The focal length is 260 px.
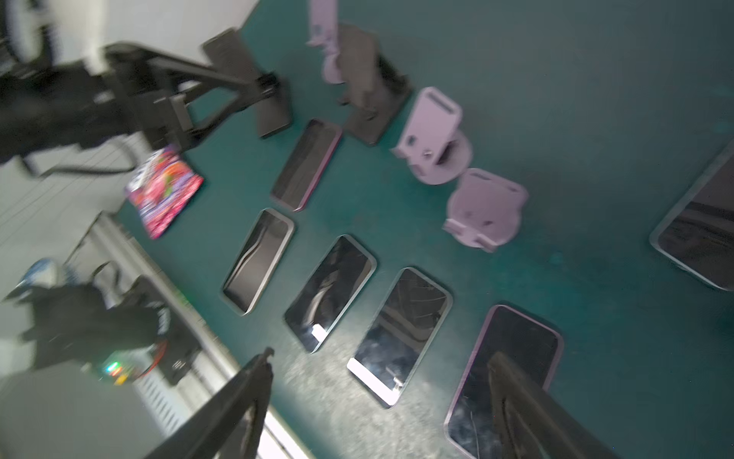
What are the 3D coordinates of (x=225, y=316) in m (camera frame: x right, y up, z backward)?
(-0.241, -0.139, -0.402)

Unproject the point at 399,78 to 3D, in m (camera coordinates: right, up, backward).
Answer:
(0.030, 0.203, -0.393)

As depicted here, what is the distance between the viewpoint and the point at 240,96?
0.26 m

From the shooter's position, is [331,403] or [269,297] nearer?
[331,403]

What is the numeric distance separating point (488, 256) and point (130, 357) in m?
0.55

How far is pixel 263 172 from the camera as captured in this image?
45.9cm

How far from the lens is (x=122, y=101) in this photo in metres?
0.21

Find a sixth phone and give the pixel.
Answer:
[702,238]

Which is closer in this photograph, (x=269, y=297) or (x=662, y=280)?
(x=662, y=280)

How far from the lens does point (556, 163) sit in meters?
0.32

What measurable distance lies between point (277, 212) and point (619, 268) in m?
0.45

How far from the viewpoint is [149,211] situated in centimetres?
48.5

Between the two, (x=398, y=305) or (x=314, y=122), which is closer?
(x=398, y=305)

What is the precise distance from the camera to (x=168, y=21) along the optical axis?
20.41 inches

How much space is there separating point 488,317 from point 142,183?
2.140ft

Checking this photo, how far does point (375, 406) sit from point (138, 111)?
36.1 cm

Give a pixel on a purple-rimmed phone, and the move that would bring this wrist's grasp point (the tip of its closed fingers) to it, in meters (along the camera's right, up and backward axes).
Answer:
(512, 341), offset (0.144, -0.071, -0.184)

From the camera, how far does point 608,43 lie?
0.34 metres

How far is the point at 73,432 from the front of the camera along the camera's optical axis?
42.5 centimetres
